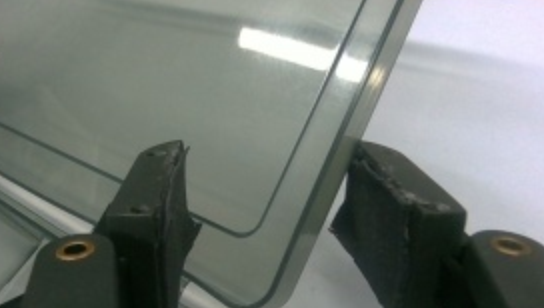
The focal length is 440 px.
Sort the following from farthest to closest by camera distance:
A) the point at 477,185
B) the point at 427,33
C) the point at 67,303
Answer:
the point at 427,33 > the point at 477,185 > the point at 67,303

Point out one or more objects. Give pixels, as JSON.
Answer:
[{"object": "lid", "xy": [319, 219]}]

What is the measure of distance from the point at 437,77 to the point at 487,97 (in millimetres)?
18

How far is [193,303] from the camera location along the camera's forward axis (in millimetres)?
125

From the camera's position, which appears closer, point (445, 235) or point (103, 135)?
point (445, 235)

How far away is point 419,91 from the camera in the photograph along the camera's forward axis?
156mm

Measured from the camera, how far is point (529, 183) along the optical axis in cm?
12.5

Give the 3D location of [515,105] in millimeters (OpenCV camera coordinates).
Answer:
(75, -15, 143)

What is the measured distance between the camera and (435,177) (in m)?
0.133

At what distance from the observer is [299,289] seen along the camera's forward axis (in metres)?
0.121

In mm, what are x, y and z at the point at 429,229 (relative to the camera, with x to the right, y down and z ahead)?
(27, 13, 78)

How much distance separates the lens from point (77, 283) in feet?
0.201

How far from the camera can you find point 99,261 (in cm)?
6.6

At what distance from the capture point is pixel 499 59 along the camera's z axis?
6.17 inches

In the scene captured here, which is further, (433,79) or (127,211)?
(433,79)
